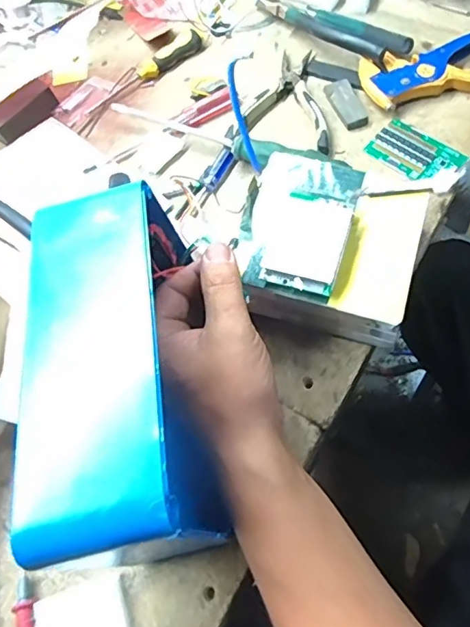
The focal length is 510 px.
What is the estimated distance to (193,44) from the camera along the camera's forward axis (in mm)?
553

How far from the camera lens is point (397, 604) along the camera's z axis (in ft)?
1.048

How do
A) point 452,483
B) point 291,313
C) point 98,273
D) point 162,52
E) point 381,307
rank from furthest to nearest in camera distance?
point 452,483, point 162,52, point 291,313, point 381,307, point 98,273

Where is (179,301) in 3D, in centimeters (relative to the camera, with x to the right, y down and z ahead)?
(-3.6, -1.0, 35.6)

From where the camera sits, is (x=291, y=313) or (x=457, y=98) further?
(x=457, y=98)

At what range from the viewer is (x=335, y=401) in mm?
387

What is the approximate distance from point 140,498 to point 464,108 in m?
0.445

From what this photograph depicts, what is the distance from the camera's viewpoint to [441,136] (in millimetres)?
464

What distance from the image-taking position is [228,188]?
47.9 centimetres

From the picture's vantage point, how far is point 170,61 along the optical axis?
555mm

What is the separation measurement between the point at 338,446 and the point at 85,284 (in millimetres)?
835

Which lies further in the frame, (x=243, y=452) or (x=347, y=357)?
(x=347, y=357)

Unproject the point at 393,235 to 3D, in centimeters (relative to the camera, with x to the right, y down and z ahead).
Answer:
(11.5, -5.6, 35.4)

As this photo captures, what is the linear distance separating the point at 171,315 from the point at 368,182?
0.579 ft

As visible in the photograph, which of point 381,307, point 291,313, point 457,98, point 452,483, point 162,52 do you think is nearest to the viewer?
point 381,307

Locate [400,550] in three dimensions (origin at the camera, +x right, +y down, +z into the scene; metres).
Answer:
(0.304, 0.420, 0.969)

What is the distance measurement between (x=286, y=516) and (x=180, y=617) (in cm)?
10.9

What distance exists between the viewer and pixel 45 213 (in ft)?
1.075

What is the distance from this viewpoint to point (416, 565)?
95.4 cm

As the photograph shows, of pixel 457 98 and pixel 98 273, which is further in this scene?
pixel 457 98

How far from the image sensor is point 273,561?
30.0 centimetres

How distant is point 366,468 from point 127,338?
85.4 centimetres

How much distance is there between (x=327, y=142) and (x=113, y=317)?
11.38 inches
